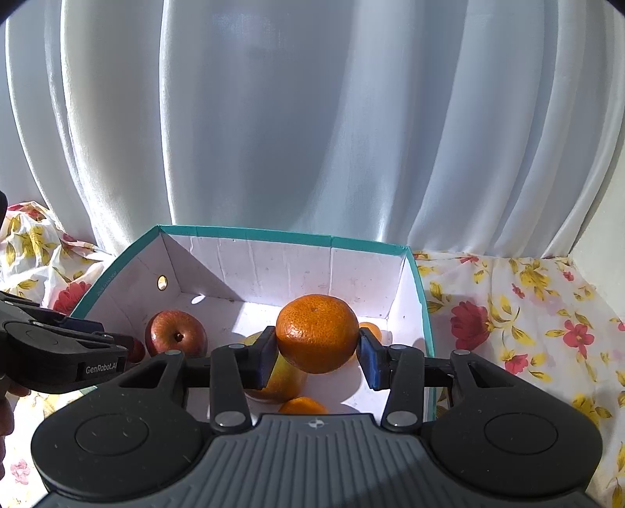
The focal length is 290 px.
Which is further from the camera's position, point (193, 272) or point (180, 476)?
point (193, 272)

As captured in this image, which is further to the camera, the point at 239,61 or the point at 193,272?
the point at 193,272

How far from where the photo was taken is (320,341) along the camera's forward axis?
0.120 metres

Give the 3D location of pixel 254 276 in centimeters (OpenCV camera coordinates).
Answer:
(-7.1, 1.5, 33.1)

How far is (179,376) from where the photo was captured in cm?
7.4

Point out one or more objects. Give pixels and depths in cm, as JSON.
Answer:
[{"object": "box", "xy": [274, 235], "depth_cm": 29.4}, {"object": "large mandarin", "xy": [317, 332], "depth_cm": 12.1}]

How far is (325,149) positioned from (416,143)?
0.376 feet

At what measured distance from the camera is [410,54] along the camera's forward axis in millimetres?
249

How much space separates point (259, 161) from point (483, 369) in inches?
13.12

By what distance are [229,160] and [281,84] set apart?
11.2 centimetres

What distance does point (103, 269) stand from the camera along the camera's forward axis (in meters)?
0.395

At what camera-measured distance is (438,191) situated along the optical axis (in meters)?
0.370

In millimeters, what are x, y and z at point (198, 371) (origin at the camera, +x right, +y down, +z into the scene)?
(-39, 35, 86)

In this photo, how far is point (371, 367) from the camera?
0.102 m

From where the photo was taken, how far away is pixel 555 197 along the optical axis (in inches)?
14.42

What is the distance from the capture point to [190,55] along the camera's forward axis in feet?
0.763

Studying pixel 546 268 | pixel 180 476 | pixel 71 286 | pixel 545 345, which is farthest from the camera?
pixel 546 268

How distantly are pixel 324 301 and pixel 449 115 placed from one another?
30.6cm
